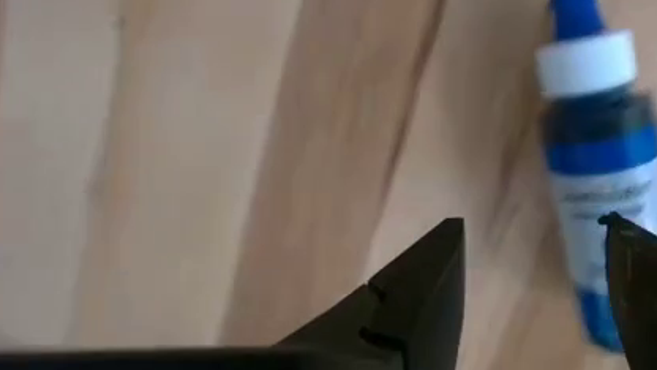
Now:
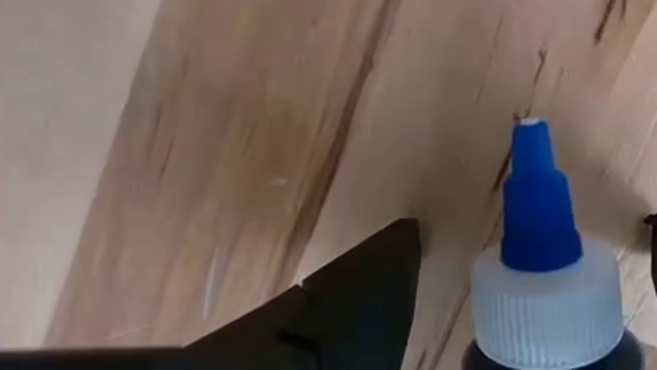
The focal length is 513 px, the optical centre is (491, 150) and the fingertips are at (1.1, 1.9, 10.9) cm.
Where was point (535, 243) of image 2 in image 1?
[577, 21]
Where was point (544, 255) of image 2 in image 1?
[583, 27]
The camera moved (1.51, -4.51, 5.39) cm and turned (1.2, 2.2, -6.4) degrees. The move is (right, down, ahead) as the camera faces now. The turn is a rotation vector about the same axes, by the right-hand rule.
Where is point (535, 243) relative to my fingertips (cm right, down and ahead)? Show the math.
Same point in image 1: (577, 21)
Lens distortion: small
Without the rotation = (577, 21) rotated by (-1.2, -2.2, 6.4) degrees = (570, 42)
Shift in y = 42 - 243 = -201 px
Pixels from centre = 42 - 150 = -108 px
Depth = (focal length * move down - pixels from centre * move ahead) / shift = (513 * (-4.51) - (-108) * 5.39) / (-201) = (-2313.63 - (-582.12)) / (-201) = -1731.51 / (-201) = 8.6 cm
Right of the camera = (x - centre x) * depth / focal length = (535 - 491) * 8.6 / 513 = 0.7 cm
Down from the camera = (y - centre y) * depth / focal length = (243 - 150) * 8.6 / 513 = 1.6 cm
Offset = (right, down, depth) - fingertips = (0.7, 1.6, 8.6) - (1.1, 1.9, 10.9) = (-0.4, -0.3, -2.3) cm
Would closing now pinch that exact spot? maybe
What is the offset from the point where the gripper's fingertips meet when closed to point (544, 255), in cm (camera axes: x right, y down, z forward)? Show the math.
Same point in image 1: (583, 27)
Lens distortion: small
Without the rotation = (583, 27) rotated by (-1.2, -2.2, 6.4) degrees = (575, 49)
Shift in y = 49 - 255 = -206 px
Pixels from centre = 49 - 150 = -101 px
Depth = (focal length * move down - pixels from centre * move ahead) / shift = (513 * (-4.51) - (-101) * 5.39) / (-206) = (-2313.63 - (-544.39)) / (-206) = -1769.24 / (-206) = 8.6 cm
Right of the camera = (x - centre x) * depth / focal length = (544 - 491) * 8.6 / 513 = 0.9 cm
Down from the camera = (y - centre y) * depth / focal length = (255 - 150) * 8.6 / 513 = 1.8 cm
Offset = (right, down, depth) - fingertips = (0.9, 1.8, 8.6) - (1.1, 1.9, 10.9) = (-0.2, -0.1, -2.3) cm
Would closing now pinch that exact spot? yes
